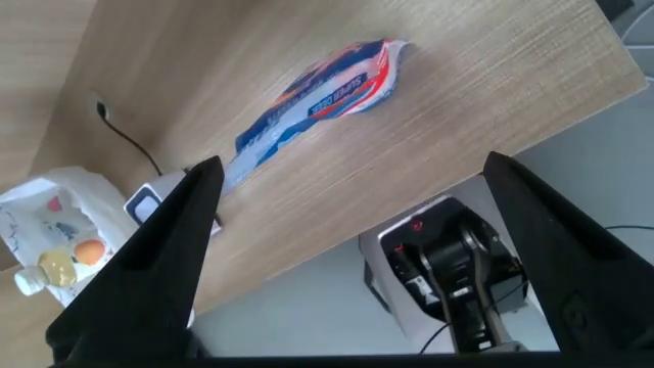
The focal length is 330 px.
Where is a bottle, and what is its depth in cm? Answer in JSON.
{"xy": [66, 265], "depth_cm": 50.6}
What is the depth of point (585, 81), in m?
0.263
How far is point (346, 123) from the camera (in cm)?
35.6
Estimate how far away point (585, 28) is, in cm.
25.2
